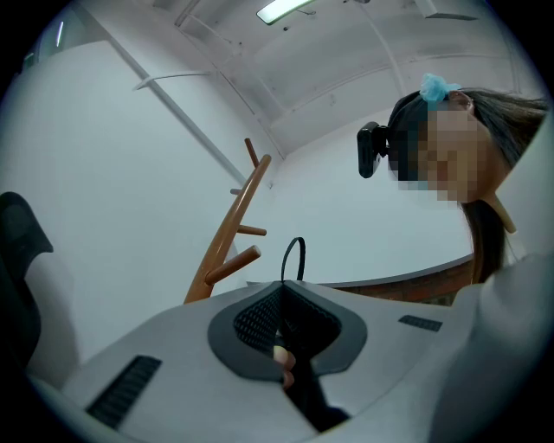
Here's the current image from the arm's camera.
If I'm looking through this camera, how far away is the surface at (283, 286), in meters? Somewhere near 0.100 meters.
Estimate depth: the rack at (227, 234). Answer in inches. It's roughly 8.5 inches from the lens.
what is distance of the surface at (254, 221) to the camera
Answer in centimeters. That's 90.1 centimeters.
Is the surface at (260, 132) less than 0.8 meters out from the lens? Nope
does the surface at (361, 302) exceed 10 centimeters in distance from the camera Nope
